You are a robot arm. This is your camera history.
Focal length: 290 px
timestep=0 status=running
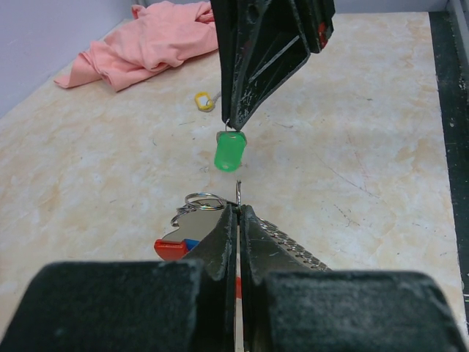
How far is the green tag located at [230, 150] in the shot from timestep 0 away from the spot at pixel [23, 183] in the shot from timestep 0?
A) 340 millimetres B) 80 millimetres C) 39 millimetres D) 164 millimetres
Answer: A)
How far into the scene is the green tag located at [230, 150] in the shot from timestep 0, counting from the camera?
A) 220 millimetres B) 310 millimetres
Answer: A)
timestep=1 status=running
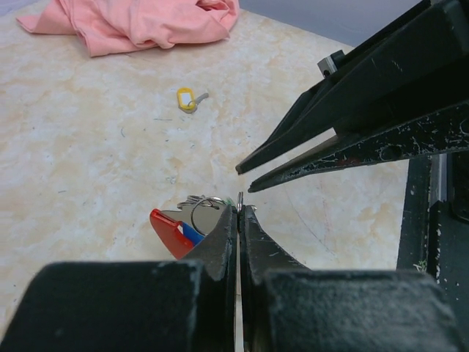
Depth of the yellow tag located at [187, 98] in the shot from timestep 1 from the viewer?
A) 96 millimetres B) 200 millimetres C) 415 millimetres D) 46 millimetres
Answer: C)
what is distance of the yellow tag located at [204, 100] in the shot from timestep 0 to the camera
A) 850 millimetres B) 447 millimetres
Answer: B)
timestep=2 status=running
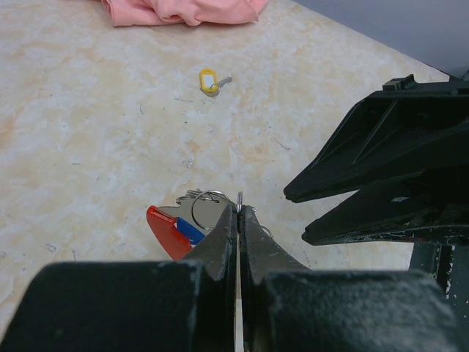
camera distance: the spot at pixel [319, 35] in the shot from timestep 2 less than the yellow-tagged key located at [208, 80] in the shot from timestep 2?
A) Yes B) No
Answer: B)
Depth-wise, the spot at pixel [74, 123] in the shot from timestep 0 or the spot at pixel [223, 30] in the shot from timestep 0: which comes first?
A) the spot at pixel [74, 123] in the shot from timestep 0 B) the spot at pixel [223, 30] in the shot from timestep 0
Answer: B)
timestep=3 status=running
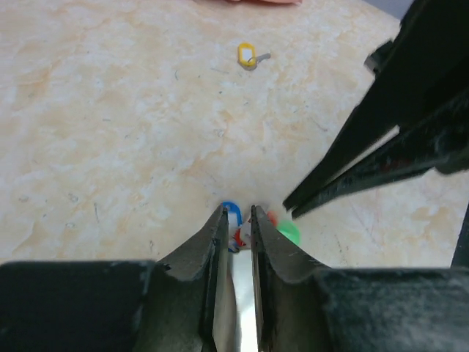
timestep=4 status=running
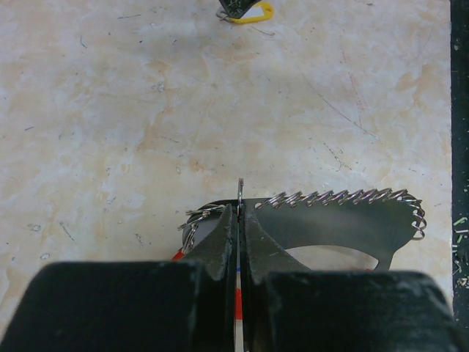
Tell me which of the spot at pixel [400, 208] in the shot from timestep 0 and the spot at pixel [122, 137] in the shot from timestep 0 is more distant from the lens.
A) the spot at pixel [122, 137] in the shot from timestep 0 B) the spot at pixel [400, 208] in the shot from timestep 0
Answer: A)
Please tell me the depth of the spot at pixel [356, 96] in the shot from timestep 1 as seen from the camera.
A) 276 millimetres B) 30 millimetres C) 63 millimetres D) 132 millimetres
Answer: D)
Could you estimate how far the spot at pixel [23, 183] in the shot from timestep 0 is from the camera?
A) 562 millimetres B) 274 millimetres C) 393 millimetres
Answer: C)
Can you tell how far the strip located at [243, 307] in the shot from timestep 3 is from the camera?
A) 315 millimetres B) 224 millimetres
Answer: B)
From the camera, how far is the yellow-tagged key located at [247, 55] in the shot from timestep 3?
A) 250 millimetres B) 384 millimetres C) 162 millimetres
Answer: B)
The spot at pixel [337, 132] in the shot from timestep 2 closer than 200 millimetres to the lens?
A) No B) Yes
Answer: B)
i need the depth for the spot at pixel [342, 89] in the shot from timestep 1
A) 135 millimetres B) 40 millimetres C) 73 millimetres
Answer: A)
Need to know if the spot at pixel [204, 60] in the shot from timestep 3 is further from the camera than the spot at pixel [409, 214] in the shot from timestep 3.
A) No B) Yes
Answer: B)
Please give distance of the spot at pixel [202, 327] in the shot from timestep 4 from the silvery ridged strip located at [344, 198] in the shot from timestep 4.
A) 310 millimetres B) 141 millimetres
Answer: B)
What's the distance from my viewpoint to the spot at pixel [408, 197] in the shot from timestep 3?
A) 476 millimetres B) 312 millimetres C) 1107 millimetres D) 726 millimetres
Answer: B)
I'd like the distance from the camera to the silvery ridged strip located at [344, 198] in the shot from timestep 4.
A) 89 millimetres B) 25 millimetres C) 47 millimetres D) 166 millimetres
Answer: D)
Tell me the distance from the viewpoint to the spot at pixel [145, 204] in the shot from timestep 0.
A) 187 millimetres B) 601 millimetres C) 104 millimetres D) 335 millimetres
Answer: D)
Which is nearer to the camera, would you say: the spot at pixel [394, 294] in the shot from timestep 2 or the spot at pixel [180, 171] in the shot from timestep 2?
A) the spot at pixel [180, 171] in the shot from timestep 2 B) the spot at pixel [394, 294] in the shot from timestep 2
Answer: B)
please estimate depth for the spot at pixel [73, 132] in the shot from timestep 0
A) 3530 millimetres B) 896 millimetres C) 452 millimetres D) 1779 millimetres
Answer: C)
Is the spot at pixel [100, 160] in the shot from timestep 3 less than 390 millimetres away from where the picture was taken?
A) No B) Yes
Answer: B)
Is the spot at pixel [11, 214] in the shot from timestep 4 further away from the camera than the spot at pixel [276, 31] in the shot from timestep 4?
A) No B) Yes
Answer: A)
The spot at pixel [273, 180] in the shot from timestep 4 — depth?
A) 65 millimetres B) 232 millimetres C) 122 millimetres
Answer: B)
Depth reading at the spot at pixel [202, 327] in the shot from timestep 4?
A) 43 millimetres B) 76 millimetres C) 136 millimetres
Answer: A)
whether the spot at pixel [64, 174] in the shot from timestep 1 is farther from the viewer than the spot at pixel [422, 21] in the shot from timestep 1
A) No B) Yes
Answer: B)
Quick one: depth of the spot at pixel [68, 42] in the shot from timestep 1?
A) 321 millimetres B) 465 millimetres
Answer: B)
